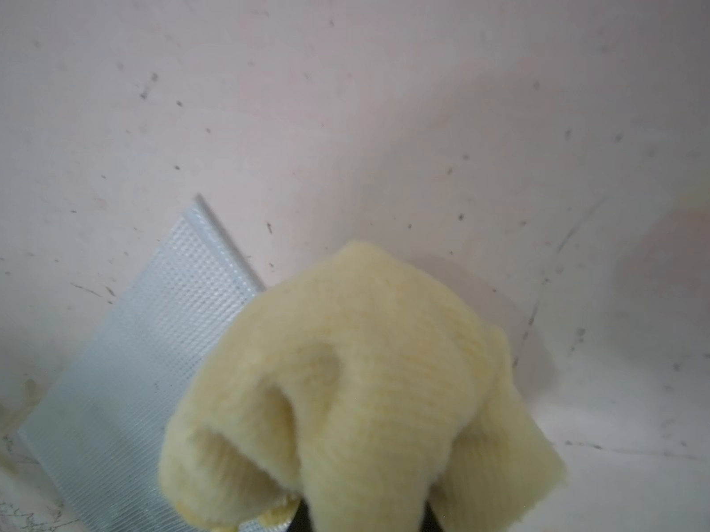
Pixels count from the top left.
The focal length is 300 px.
how far away is the spot at pixel <581, 464> from the camera in this shot
=> Around 97 mm.
how far away is the spot at pixel <613, 47> from the camera in this shot
=> Around 71 mm.
how far away is the spot at pixel <174, 369> from the camera in this shot
=> Around 147 mm.
how far away is the spot at pixel <700, 463> from the camera in this shot
=> Around 86 mm.
